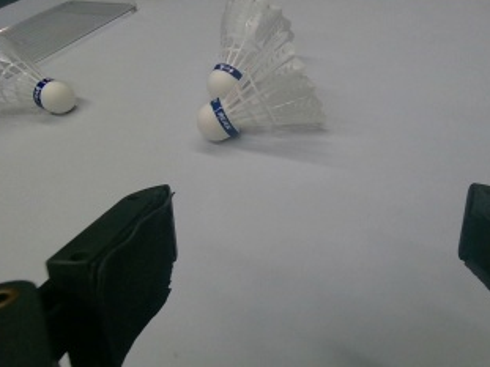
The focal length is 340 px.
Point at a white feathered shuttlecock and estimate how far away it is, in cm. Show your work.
Position in the image: (2, 82)
Edges: (12, 107), (17, 51)
Size in the image = sqrt((17 - 12)**2 + (107 - 51)**2) = 56 px
Real size ~ 4.8 cm
Depth = focal length * real size / size in the image = 340 * 4.8 / 56 = 29.1 cm
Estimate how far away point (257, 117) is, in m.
0.214
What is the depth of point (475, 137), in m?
0.206
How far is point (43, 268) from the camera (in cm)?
17.5
